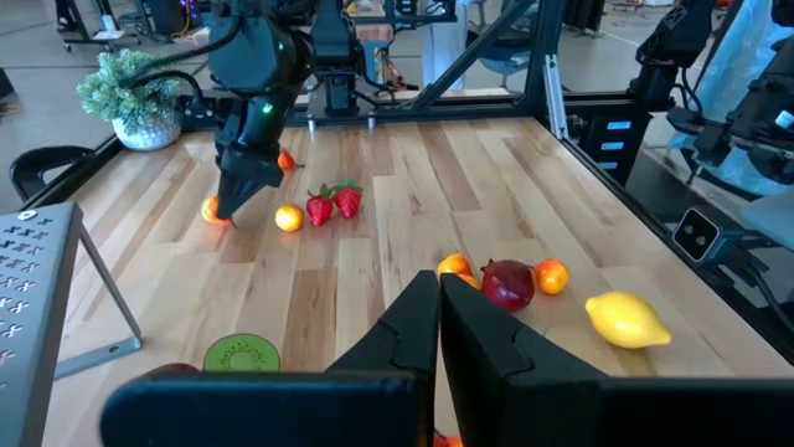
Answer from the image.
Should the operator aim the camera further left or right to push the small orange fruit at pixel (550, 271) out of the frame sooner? Left
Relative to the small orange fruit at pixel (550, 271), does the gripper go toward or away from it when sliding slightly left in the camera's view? Away from
